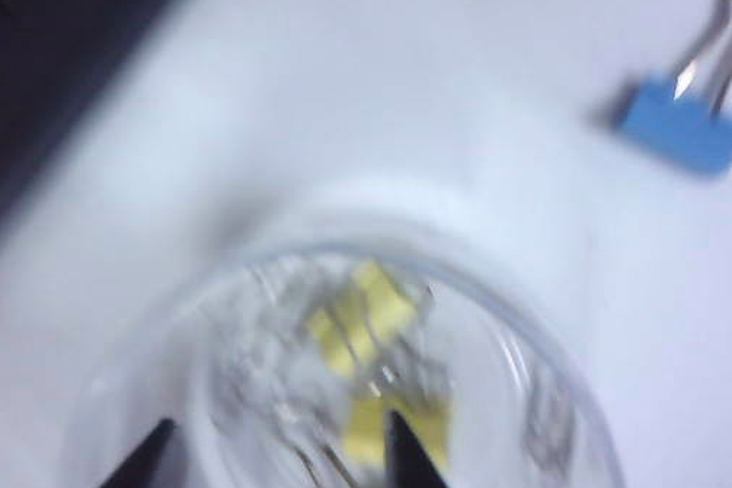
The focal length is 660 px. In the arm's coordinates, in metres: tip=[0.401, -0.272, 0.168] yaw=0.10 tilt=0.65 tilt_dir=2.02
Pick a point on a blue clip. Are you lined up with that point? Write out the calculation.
Blue clip: pixel (677, 123)
Spot straight below the gripper: (392, 344)
Gap right in the picture ≈ 0.068 m
Gap up in the picture ≈ 0.057 m
Picture right, in the arm's axes = (cos(yaw), sin(yaw)) = (cos(0.10), sin(0.10)) = (0.995, 0.100)
Picture up, in the arm's axes = (-sin(yaw), cos(yaw)) = (-0.100, 0.995)
Move = gap right × picture right + gap up × picture up = 0.068 × (0.995, 0.100) + 0.057 × (-0.100, 0.995) = (0.062, 0.064) m
Target = tip + move = (0.401, -0.272) + (0.062, 0.064) = (0.463, -0.208) m
Distance to move = √(0.062² + 0.064²) = 0.089 m
Lined up (within 0.02 m)? 0.089 ≥ 0.02, so no
